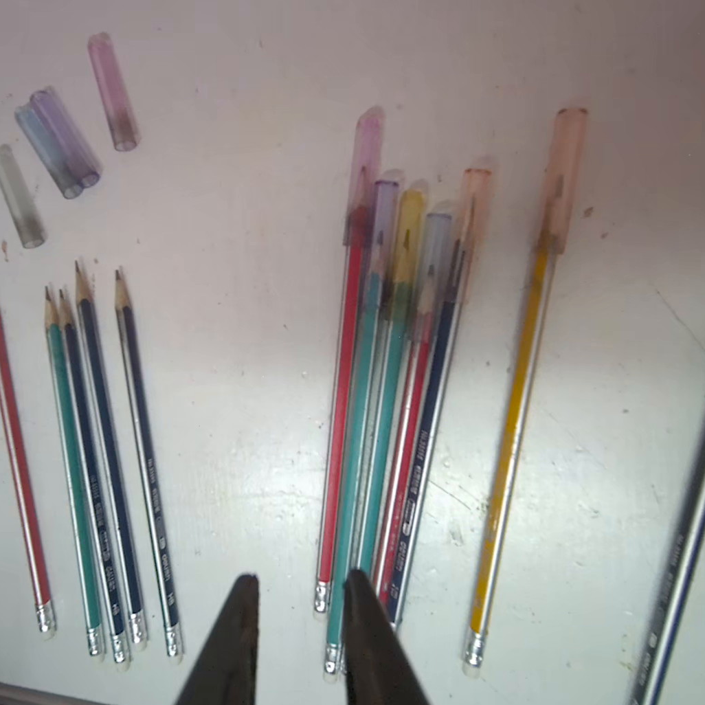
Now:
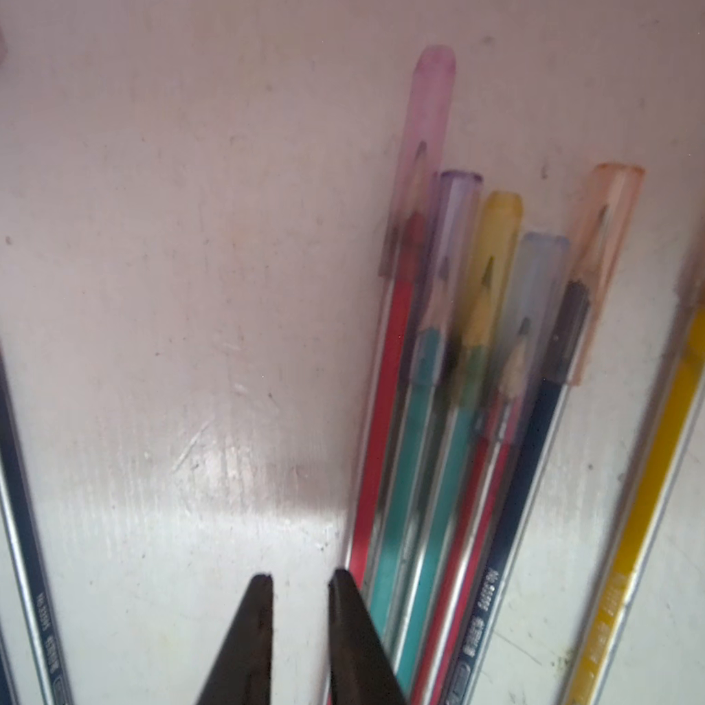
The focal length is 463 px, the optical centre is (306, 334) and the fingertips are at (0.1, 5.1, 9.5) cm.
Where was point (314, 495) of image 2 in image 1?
[312, 388]
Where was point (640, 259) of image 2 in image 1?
[503, 225]
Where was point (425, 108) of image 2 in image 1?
[364, 146]
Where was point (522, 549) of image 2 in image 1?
[444, 418]
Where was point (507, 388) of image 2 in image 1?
[421, 308]
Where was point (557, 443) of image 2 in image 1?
[460, 345]
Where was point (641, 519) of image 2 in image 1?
[517, 399]
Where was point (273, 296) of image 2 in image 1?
[284, 263]
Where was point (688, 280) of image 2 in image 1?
[533, 236]
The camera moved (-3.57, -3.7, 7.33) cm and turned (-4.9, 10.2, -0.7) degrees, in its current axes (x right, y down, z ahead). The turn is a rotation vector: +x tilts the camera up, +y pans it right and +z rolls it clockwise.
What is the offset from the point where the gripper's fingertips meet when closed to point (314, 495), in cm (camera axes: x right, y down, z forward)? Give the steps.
In image 1: (312, 388)
Lens distortion: small
With the camera's turn undone = (312, 388) rotated by (4.9, -10.2, 0.7) degrees = (229, 348)
Parallax in y = 348 − 495 = -147 px
Pixels from centre = 348 − 334 = 14 px
Depth = (focal length × move down − pixels from centre × move ahead) / parallax = (463 × (-3.7) − 14 × 7.33) / (-147) = (-1713.1 − 102.62) / (-147) = -1815.72 / (-147) = 12.4 cm
Right of the camera ≈ 0.2 cm
Down from the camera ≈ 4.0 cm
From the fingertips = (right, down, depth) − fingertips = (0.2, 4.0, 12.4) − (0.1, 5.1, 9.5) = (0.1, -1.1, 2.9) cm
Would closing now pinch that exact spot? no
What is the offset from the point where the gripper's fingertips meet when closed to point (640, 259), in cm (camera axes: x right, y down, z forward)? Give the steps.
In image 1: (503, 225)
Lens distortion: small
With the camera's turn undone = (503, 225) rotated by (4.9, -10.2, 0.7) degrees = (416, 192)
Parallax in x = 416 − 640 = -224 px
Pixels from centre = 416 − 306 = 110 px
Depth = (focal length × move right − pixels from centre × move ahead) / parallax = (463 × (-3.57) − 110 × 7.33) / (-224) = (-1652.91 − 806.3) / (-224) = -2459.21 / (-224) = 11.0 cm
Right of the camera = (x − centre x) × depth / focal length = (640 − 306) × 11.0 / 463 = 7.9 cm
Down from the camera = (y − centre y) × depth / focal length = (259 − 334) × 11.0 / 463 = -1.8 cm
From the fingertips = (right, down, depth) − fingertips = (7.9, -1.8, 11.0) − (0.1, 5.1, 9.5) = (7.8, -6.9, 1.5) cm
Would closing now pinch that exact spot? no
